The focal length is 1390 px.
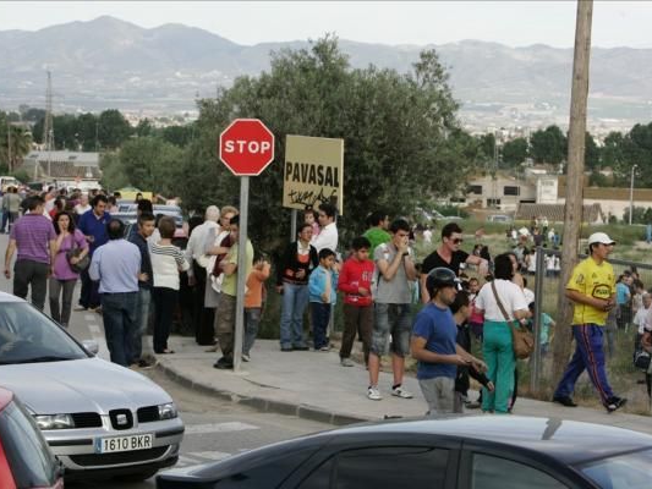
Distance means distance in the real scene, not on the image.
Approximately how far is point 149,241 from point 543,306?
5413 mm

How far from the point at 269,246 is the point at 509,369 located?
72.0 feet

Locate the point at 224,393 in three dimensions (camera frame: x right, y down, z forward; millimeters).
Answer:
(-1188, 1739, 16226)

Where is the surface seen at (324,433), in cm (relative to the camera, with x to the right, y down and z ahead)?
(-1, 85, 621)

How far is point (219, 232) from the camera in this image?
776 inches

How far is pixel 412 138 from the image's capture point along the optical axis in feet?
117

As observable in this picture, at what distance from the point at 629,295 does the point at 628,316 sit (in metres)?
0.33

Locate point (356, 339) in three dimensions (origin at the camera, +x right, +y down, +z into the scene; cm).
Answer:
(50, 154, 2258)

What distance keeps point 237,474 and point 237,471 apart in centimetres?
2

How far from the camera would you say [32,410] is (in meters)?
10.0

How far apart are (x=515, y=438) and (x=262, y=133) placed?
39.8 ft

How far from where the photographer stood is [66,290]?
66.5 ft

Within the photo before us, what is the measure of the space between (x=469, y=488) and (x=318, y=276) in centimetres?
1370

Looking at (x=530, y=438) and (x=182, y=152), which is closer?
(x=530, y=438)

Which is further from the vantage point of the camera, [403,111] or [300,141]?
[403,111]

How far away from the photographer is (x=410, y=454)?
228 inches

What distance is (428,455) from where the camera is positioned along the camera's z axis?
5.76 meters

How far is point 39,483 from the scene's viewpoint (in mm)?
5714

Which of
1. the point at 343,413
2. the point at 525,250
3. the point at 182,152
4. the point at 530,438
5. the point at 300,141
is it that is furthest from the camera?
the point at 182,152

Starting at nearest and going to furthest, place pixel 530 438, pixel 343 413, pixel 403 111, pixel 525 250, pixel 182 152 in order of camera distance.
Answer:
pixel 530 438 < pixel 343 413 < pixel 403 111 < pixel 525 250 < pixel 182 152

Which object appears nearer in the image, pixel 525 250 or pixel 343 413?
pixel 343 413

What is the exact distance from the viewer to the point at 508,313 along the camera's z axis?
13.6 meters

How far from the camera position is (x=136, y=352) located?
58.6ft
